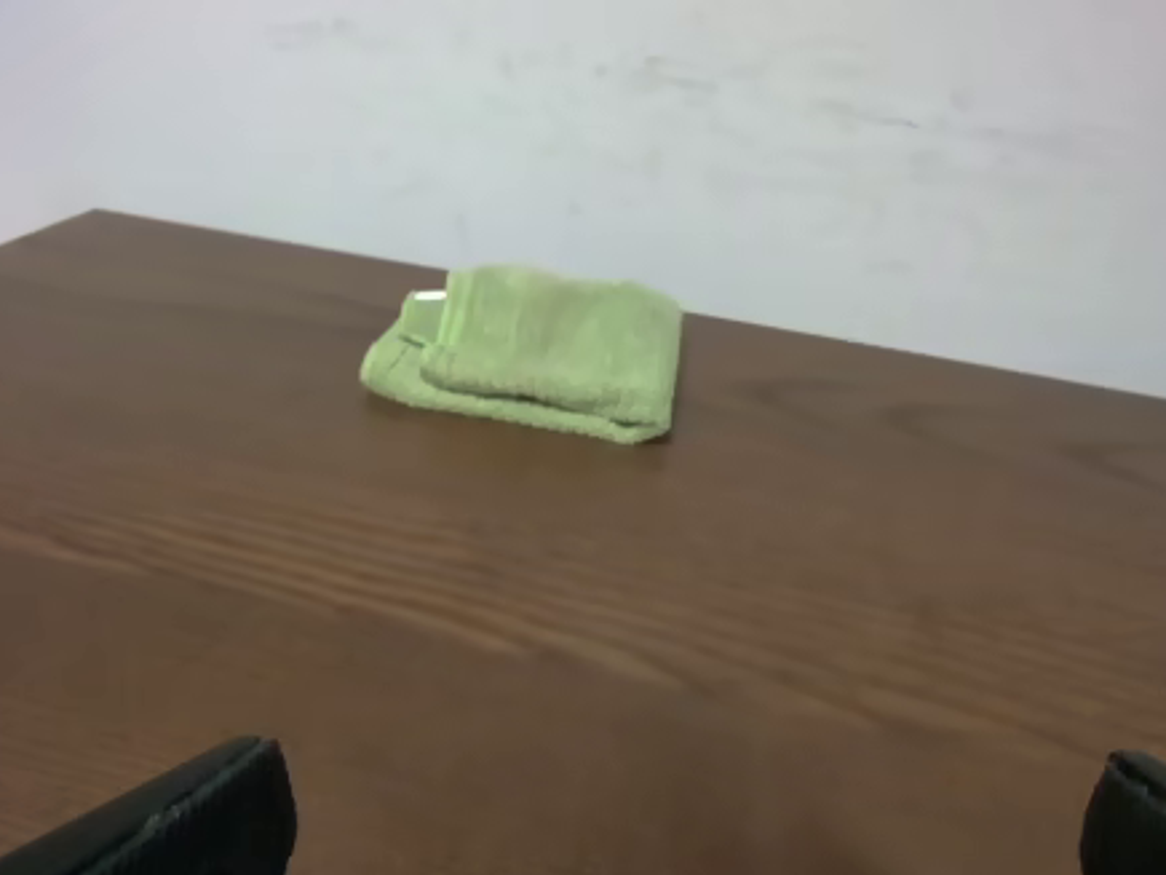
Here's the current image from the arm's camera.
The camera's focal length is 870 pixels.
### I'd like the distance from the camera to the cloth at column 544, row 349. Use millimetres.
About 482 millimetres from the camera.

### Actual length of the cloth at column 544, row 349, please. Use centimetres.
Roughly 15.9 centimetres.

